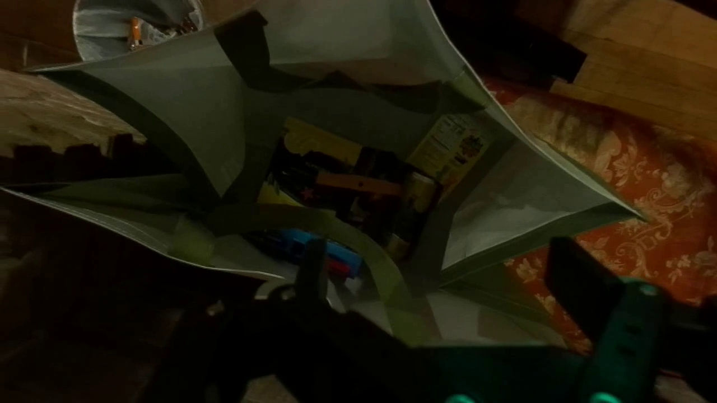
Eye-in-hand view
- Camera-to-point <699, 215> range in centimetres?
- 70.7 centimetres
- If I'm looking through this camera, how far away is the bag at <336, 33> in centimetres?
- 35.8 centimetres
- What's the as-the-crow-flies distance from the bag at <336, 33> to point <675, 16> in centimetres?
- 111.7 centimetres
